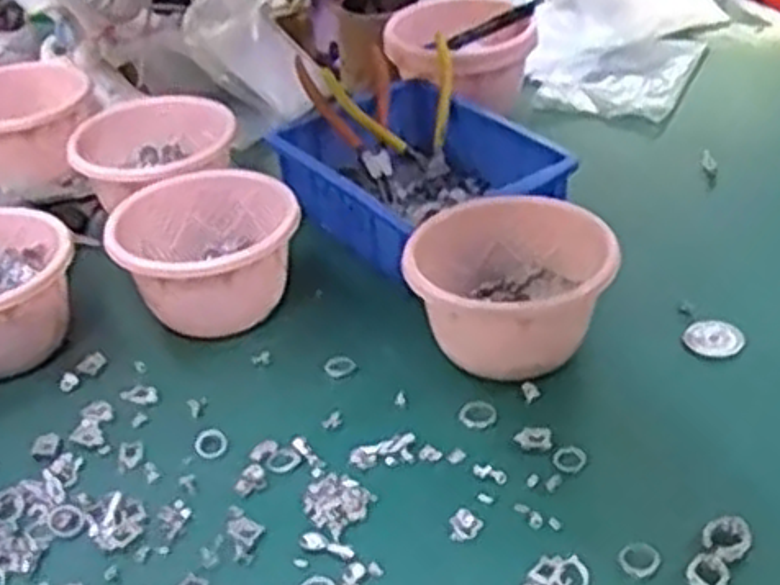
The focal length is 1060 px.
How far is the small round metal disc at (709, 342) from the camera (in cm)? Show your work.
Endpoints: (681, 340), (745, 340)
Actual size ~ 4.9 cm
Size in the image = 745 - 681 = 64 px
Depth = focal length * actual size / size in the image = 1060 * 4.9 / 64 = 81.2 cm
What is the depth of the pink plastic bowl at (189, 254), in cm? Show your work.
Endpoints: (103, 230), (298, 230)
Actual size ~ 15.9 cm
Size in the image = 298 - 103 = 195 px
Depth = focal length * actual size / size in the image = 1060 * 15.9 / 195 = 86.4 cm
